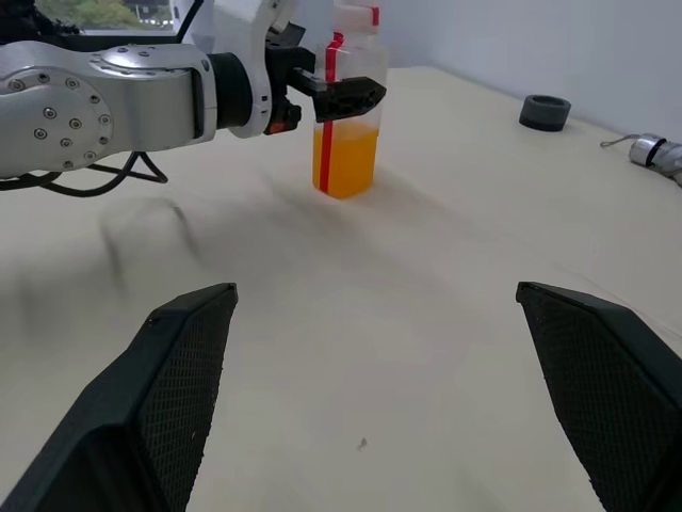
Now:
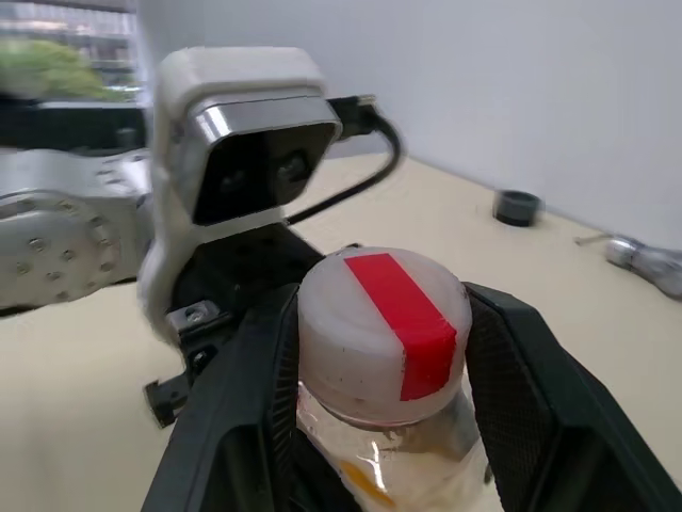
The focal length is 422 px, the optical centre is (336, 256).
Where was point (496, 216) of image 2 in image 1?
[522, 120]
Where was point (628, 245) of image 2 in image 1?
[653, 143]
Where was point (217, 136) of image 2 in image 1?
out of view
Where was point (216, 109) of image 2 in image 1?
out of view
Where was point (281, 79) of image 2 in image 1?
out of view
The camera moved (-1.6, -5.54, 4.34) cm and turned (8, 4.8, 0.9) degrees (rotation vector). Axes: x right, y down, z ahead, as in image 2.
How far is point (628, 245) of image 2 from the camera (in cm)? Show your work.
In image 1: (653, 143)
Lens distortion: small
Corrected for the turn = (653, 143) rotated by (-8, -4.8, -0.9) degrees = (592, 204)
Disparity in y = 204 - 245 = -41 px
Pixels from centre = 204 - 256 = -52 px
Depth = (focal length * move down - pixels from centre * move ahead) / disparity = (422 * (-5.54) - (-52) * 4.34) / (-41) = (-2337.88 - (-225.68)) / (-41) = -2112.2 / (-41) = 51.5 cm
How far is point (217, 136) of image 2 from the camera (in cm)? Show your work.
In image 1: out of view, so can't triangulate
Depth ~ 10.4 cm
